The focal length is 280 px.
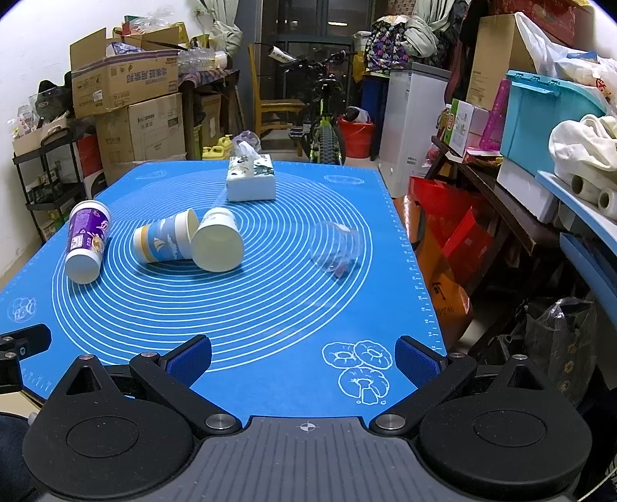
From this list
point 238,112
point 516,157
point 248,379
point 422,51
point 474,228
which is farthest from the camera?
point 238,112

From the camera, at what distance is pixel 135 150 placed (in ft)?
2.952

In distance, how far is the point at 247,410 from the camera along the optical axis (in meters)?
0.206

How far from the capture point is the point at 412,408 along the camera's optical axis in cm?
6.3

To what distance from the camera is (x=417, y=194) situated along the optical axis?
0.997 meters

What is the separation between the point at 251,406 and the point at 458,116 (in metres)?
1.085

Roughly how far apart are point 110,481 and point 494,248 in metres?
0.773

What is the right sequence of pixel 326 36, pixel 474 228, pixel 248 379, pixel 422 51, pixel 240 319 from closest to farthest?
pixel 248 379, pixel 240 319, pixel 474 228, pixel 422 51, pixel 326 36

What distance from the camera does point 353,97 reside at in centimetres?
197.5

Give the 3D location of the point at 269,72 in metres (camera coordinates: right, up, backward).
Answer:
(-0.320, 1.820, -2.137)

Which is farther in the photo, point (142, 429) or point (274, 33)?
point (274, 33)

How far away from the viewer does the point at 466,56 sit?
75.1 centimetres

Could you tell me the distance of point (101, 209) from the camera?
1.125 feet

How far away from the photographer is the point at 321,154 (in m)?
0.799

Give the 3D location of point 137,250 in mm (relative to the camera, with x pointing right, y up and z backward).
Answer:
(-204, 30, -310)

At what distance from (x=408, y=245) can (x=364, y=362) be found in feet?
0.701

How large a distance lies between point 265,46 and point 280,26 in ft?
1.837

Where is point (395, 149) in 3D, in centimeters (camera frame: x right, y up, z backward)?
(48.7, 67.2, -139.8)

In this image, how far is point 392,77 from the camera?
1.389m

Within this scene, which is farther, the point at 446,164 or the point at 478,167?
the point at 446,164

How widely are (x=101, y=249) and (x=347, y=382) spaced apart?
1.113 ft

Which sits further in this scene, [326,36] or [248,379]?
[326,36]

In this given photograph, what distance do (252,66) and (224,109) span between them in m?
0.359
